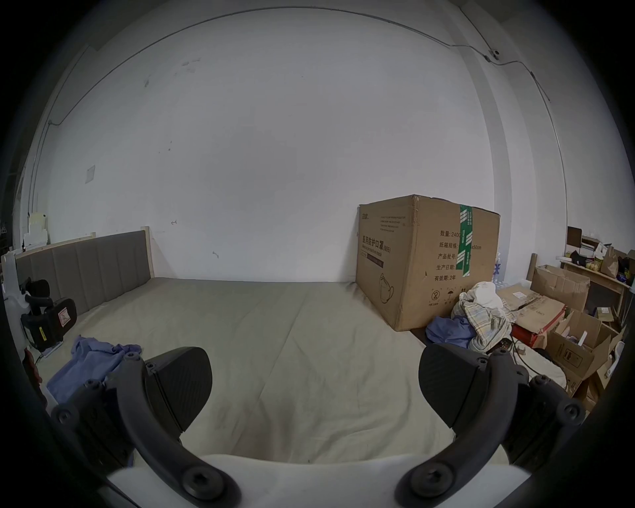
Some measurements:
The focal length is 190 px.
depth from camera for pixel (315, 358)
[inches] Answer: 19.4 inches.
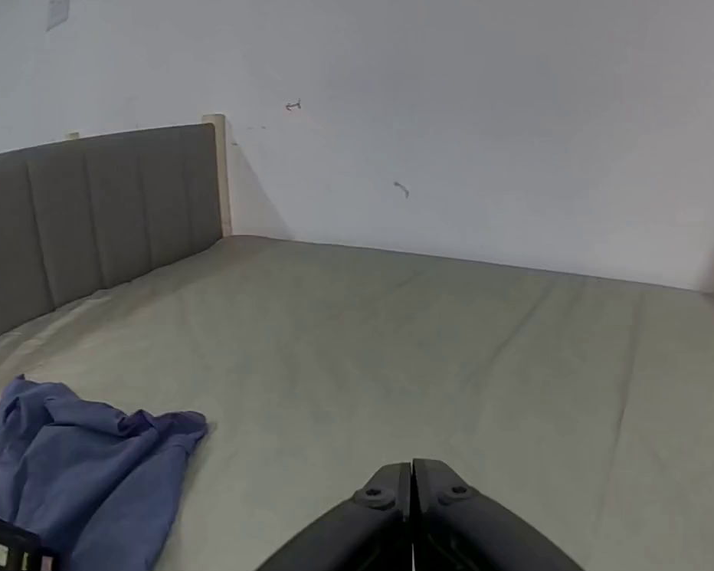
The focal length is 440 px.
depth from camera for pixel (362, 545)
[inches] Answer: 2.9 inches.
